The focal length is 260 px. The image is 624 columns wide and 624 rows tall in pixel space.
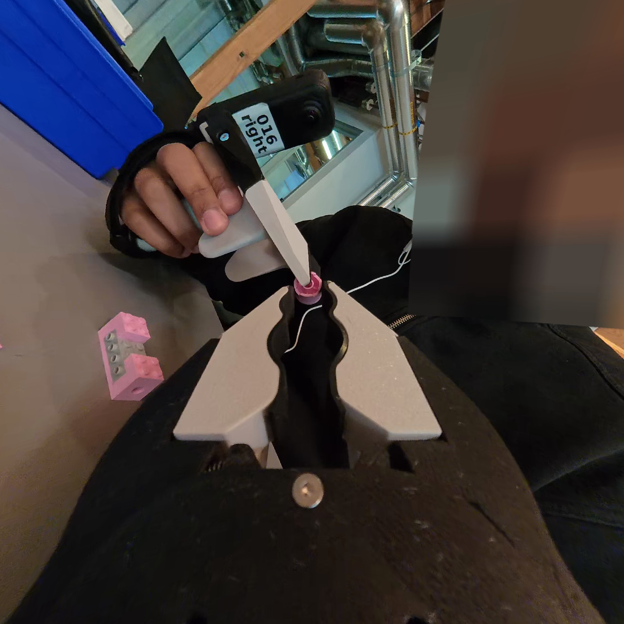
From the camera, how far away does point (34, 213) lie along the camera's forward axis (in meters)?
0.184

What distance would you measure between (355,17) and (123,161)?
9.598 ft

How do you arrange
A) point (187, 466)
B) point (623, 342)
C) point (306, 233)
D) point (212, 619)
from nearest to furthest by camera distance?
point (212, 619), point (187, 466), point (306, 233), point (623, 342)

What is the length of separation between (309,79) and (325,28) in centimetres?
337.6

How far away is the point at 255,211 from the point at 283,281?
0.248m

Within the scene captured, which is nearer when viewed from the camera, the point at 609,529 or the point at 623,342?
the point at 609,529

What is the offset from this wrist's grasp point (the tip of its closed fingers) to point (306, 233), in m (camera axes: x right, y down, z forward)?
(-0.007, -0.100, 0.230)

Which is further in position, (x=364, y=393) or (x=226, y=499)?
(x=364, y=393)

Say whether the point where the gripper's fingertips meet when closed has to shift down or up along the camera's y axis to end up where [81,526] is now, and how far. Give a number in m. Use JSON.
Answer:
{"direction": "down", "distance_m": 0.054}

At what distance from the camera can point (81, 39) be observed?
23.5 centimetres

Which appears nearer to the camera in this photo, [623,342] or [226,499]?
[226,499]

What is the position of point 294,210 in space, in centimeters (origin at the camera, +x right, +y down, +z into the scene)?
(-20.3, -121.0, 310.8)

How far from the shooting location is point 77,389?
12.6cm

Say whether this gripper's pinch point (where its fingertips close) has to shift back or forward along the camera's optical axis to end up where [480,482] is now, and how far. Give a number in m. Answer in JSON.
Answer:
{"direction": "back", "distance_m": 0.098}

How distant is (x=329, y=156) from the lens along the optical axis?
408.4 centimetres

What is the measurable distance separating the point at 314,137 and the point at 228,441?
246mm

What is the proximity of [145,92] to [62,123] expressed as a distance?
6.344 ft

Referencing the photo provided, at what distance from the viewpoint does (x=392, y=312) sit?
11.32 inches

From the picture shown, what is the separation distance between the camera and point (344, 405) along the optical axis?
0.071 metres

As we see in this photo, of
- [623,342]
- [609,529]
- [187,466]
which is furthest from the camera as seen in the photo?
[623,342]

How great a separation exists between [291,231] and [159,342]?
13.7 centimetres

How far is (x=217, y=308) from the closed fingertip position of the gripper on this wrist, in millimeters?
296

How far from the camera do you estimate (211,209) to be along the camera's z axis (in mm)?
157

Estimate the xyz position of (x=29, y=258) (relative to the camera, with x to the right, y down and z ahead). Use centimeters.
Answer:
(-16.7, -3.2, 15.5)

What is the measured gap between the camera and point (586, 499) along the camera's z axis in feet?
0.615

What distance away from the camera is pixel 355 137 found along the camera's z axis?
3.276 meters

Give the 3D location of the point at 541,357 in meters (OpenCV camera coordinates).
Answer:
(0.217, 0.043, 0.248)
